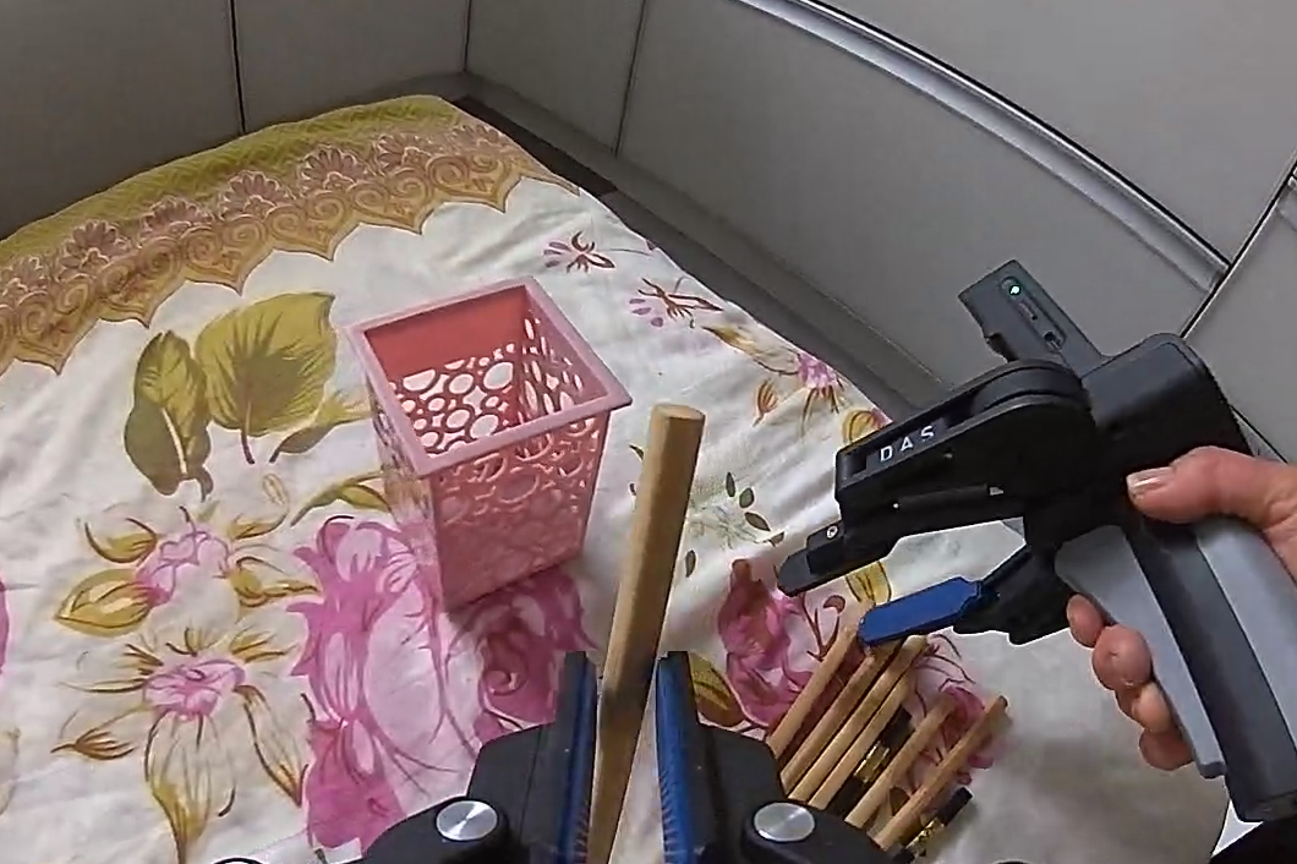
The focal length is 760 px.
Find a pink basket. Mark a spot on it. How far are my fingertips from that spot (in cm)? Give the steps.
Where the fingertips would meet: pixel (630, 689), depth: about 13.1 cm
Pink basket: pixel (492, 402), depth: about 31.6 cm
Forward = object depth - fingertip depth = 31.6 - 13.1 = 18.5 cm
Right of the fingertips: about -5.9 cm
Down from the fingertips: about -7.3 cm
Total distance = sqrt(forward^2 + right^2 + down^2) = sqrt(18.5^2 + (-5.9)^2 + (-7.3)^2) = 20.7 cm
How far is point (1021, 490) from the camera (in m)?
0.207
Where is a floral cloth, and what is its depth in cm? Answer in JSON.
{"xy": [104, 622], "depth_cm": 26.4}
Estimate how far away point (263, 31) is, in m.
0.819
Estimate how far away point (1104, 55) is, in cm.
48.1
